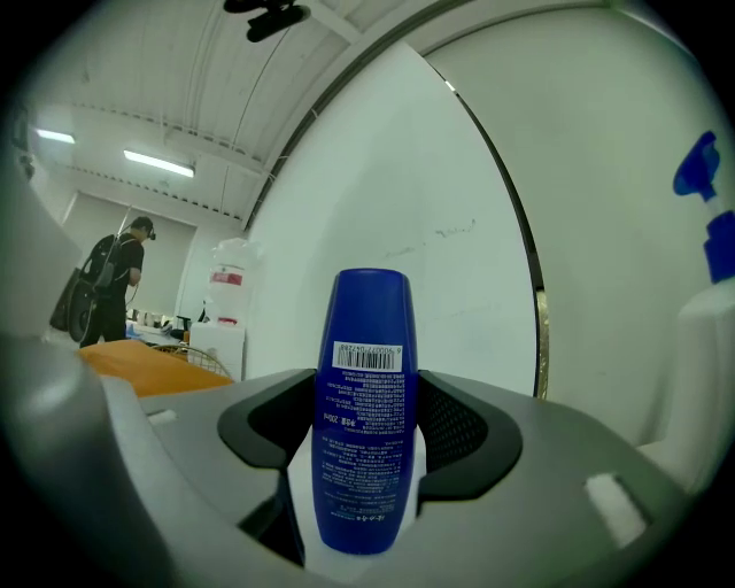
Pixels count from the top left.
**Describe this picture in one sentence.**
A gripper with black-padded jaws holds a dark blue bottle with a barcode on its label in a white room, where a person wearing dark clothes stands in the background.

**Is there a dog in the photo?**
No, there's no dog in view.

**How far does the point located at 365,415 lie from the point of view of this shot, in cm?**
6.6 cm

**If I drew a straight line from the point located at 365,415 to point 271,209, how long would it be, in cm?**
147.6 cm

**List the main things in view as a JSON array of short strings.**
["dark blue bottle", "gripper jaws", "person in dark clothes", "white board or panel", "blue spray nozzle", "orange object", "ceiling lights"]

